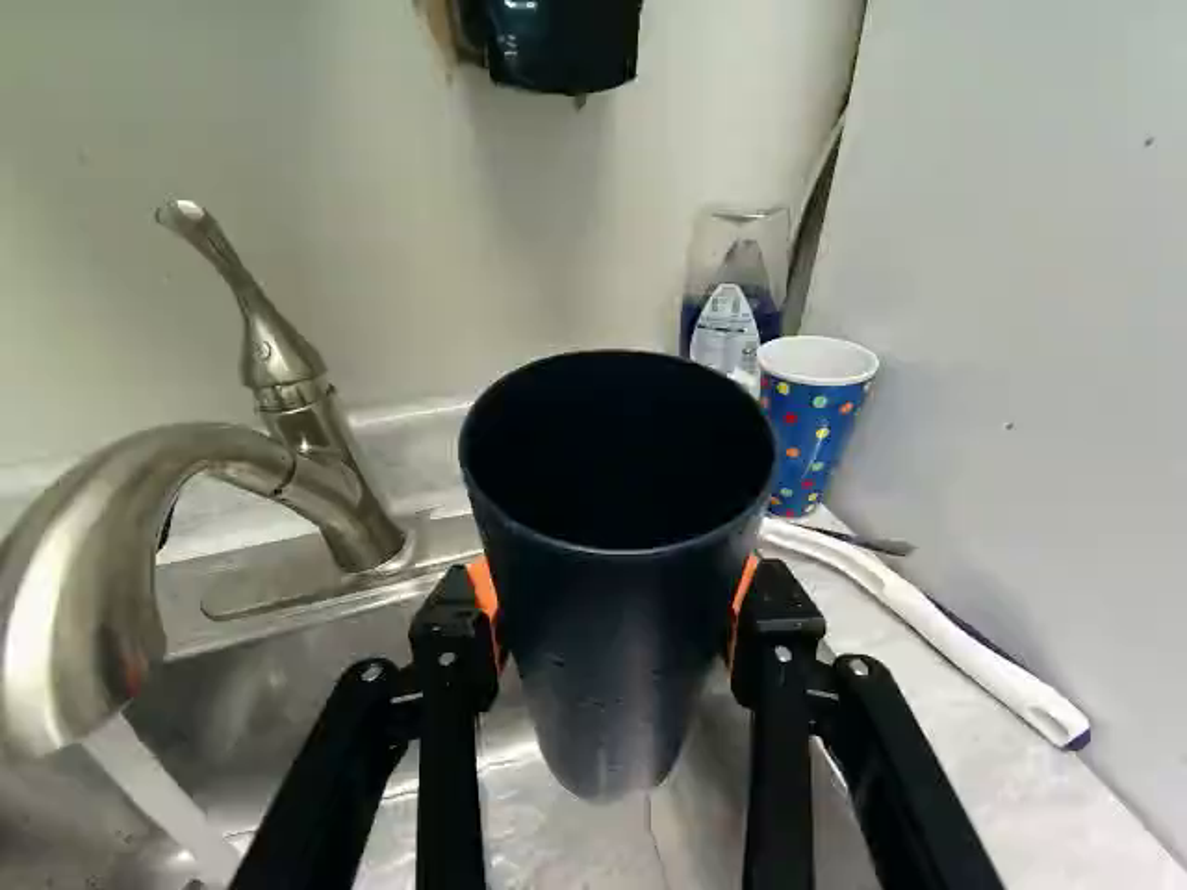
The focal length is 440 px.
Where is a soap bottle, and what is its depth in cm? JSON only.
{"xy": [726, 325], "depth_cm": 38.0}
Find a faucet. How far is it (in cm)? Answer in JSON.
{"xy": [242, 464], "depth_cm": 21.0}
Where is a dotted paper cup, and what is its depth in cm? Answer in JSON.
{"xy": [813, 421], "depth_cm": 33.4}
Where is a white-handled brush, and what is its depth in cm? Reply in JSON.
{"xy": [930, 622], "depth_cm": 29.5}
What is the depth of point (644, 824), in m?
0.389
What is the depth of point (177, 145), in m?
0.279
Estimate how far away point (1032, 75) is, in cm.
21.1
